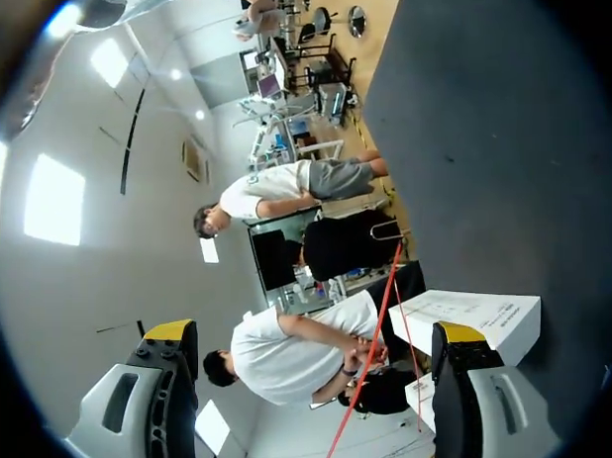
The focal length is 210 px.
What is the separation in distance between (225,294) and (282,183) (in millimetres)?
3085

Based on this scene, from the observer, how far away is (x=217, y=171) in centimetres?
460.1

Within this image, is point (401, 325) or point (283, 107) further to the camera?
point (283, 107)

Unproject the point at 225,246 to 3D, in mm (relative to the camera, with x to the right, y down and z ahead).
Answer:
(-1737, 373, 4247)

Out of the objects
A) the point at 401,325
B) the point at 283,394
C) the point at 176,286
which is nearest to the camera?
the point at 401,325

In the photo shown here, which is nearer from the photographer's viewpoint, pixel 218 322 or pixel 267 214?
pixel 267 214

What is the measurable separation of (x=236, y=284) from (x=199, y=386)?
2.655 meters

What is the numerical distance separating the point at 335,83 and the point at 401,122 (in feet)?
7.038

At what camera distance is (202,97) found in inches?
163.61

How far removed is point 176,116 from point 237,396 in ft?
15.955

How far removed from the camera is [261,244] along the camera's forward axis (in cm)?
220.5

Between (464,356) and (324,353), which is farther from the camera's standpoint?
(324,353)

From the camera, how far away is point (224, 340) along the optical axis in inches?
111.71

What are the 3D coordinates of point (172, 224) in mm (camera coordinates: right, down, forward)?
(-1832, -80, 2450)

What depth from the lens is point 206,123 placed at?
14.440ft

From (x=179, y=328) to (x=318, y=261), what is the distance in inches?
46.87

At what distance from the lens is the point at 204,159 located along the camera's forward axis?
13.137ft

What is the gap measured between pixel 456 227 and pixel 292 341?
66.4cm

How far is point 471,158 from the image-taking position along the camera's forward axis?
0.203 metres

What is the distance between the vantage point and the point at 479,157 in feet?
0.617

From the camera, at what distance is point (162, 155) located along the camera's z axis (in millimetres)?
2389

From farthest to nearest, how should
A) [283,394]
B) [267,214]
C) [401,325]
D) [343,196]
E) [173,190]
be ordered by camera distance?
[173,190] > [343,196] > [267,214] > [283,394] > [401,325]

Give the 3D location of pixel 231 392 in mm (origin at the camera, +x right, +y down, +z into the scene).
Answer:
(-1163, 2431, 2271)
